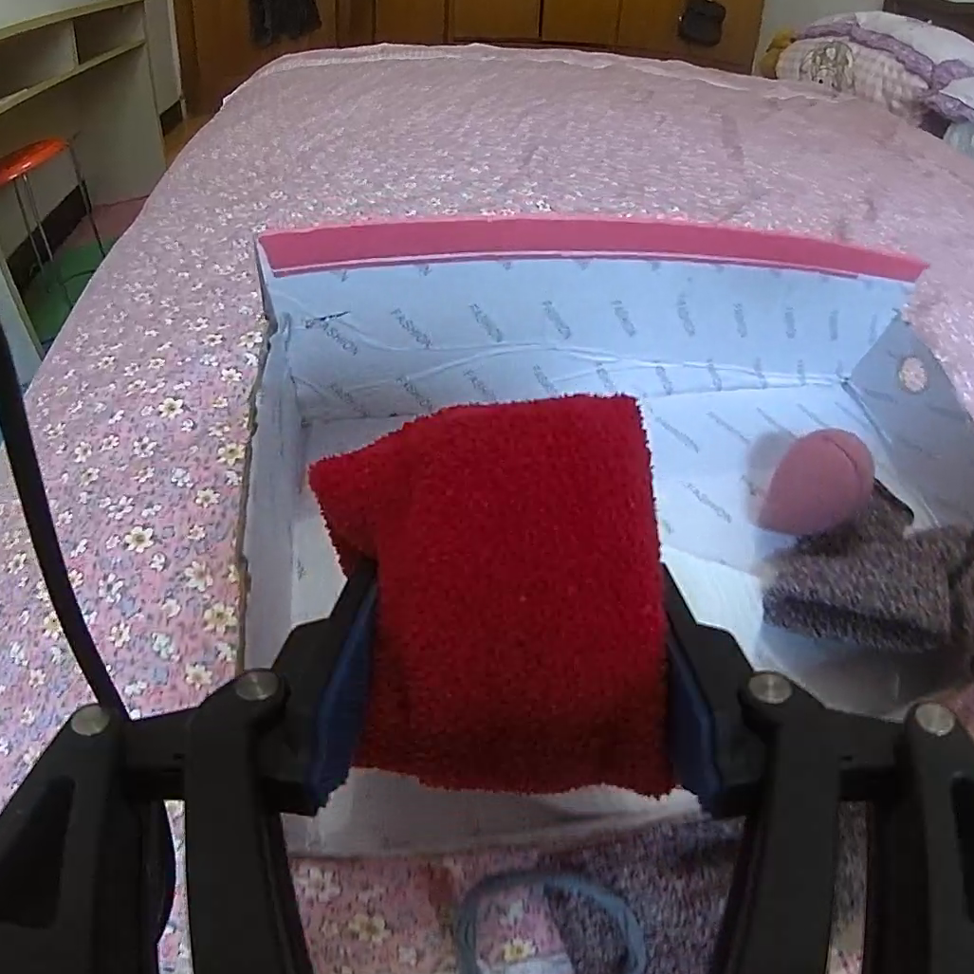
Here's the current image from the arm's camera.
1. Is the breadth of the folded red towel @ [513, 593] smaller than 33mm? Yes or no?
no
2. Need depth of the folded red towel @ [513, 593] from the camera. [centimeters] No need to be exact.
approximately 9cm
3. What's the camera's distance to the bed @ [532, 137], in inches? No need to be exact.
approximately 22in
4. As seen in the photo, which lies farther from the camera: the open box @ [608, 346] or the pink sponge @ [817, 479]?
the open box
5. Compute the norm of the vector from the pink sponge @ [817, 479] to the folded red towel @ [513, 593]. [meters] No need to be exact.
approximately 0.16m
